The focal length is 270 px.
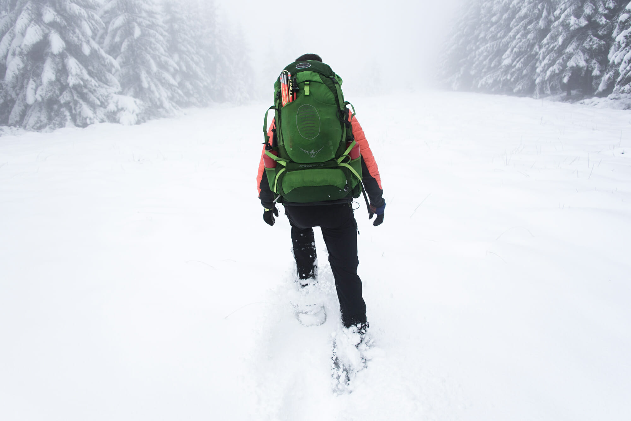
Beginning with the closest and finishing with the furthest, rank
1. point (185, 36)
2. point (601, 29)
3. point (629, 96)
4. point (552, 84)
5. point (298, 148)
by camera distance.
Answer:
1. point (298, 148)
2. point (629, 96)
3. point (601, 29)
4. point (552, 84)
5. point (185, 36)

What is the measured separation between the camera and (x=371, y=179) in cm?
203

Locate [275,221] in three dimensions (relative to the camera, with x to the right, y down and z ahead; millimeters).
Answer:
(-636, 183, 4336)

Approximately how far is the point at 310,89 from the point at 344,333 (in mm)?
1880

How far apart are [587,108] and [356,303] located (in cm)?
1641

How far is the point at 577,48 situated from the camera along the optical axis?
535 inches

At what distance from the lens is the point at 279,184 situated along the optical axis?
6.14 ft

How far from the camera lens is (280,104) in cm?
184

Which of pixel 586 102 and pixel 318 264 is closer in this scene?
pixel 318 264

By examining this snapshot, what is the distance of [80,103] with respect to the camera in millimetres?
13117

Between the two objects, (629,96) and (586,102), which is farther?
(586,102)

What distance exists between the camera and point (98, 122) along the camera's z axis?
529 inches

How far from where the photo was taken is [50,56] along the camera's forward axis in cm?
1218

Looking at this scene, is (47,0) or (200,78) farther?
(200,78)

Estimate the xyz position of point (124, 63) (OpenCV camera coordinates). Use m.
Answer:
(-12.73, -9.80, 17.98)

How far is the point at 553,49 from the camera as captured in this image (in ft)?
49.8

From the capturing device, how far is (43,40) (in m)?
12.3

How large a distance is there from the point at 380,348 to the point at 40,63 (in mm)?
18341

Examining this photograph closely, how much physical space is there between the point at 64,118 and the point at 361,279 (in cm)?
1665

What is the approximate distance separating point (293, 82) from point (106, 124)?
52.9 feet

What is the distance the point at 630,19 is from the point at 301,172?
16.9 m

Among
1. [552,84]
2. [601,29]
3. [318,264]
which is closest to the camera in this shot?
[318,264]

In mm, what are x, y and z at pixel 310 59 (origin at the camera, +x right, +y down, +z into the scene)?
(-36, -1184, 2109)
